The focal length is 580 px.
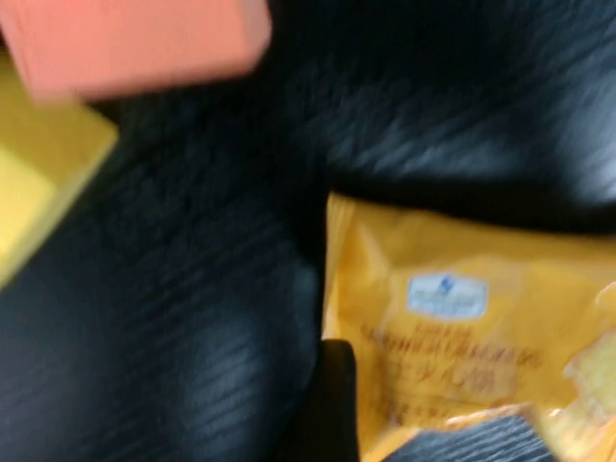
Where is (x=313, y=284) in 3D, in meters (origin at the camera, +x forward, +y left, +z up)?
(0.142, -0.002, -0.011)

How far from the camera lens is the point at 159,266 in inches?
5.59

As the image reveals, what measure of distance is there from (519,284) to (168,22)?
0.261ft

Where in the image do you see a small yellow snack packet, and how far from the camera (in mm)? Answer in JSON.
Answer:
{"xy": [472, 328], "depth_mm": 114}

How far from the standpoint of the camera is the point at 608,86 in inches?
4.69

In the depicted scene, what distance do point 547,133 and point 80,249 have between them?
0.11 metres

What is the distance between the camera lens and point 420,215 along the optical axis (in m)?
0.13

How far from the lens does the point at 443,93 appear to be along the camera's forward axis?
0.12 m

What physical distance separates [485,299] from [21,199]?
0.09m

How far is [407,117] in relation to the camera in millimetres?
124

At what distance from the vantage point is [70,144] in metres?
0.12

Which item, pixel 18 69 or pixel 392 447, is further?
pixel 392 447

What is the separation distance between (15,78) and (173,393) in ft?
0.29

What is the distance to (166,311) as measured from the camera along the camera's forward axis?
14.7 cm

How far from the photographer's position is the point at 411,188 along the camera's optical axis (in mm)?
130

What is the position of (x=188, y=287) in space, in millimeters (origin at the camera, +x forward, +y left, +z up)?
(144, 29, -12)

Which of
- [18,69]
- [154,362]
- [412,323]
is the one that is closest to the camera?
[18,69]

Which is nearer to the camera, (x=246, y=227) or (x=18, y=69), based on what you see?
(x=18, y=69)
